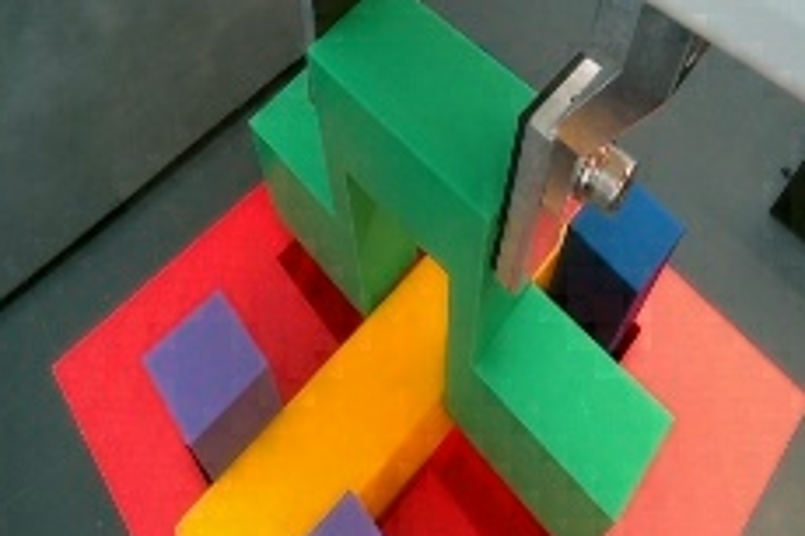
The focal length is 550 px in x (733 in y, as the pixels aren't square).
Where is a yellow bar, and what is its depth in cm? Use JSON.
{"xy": [372, 415], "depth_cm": 19.6}
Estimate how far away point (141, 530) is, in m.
0.207
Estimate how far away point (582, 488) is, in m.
0.159
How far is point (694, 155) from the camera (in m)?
0.352
